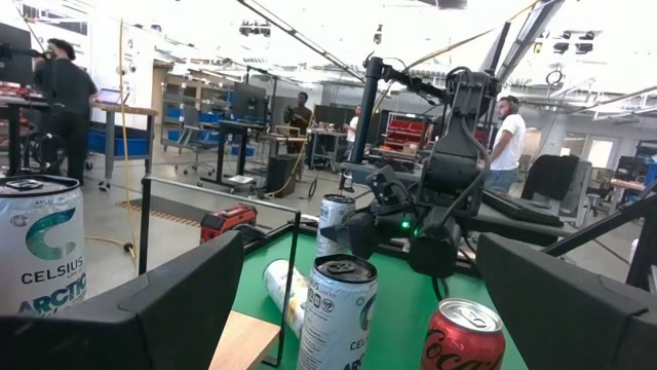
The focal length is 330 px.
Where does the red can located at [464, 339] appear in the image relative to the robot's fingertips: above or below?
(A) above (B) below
B
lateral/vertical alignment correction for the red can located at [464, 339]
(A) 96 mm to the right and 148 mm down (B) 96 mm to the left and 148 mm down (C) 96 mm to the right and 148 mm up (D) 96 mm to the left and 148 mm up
A
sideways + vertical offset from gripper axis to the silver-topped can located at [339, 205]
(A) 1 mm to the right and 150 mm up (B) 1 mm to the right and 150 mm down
B
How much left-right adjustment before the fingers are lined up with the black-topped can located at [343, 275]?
1 mm to the left.
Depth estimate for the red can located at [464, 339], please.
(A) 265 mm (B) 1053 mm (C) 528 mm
A
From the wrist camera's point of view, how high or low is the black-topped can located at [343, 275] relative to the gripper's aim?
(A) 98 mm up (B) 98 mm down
B
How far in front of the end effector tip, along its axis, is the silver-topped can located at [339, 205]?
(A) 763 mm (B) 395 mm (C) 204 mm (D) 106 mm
B
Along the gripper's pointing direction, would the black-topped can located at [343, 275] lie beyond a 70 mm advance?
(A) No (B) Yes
B
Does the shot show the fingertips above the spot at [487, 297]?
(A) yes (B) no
A
